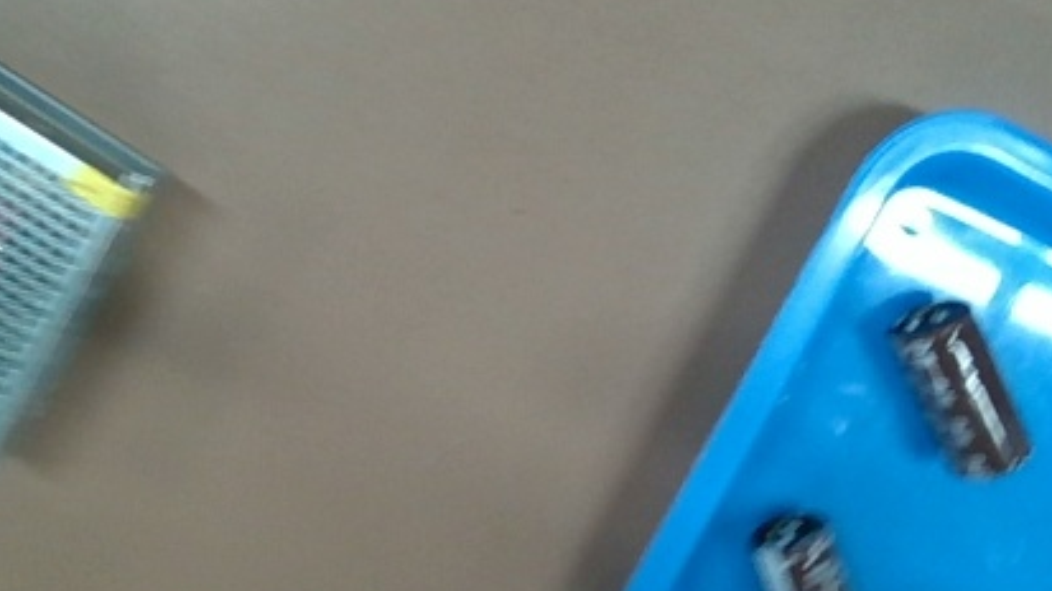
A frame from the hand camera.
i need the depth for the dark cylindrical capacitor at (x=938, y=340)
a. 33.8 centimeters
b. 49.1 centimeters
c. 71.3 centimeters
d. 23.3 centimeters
a
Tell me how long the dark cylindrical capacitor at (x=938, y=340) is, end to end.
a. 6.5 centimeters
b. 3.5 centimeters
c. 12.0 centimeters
a
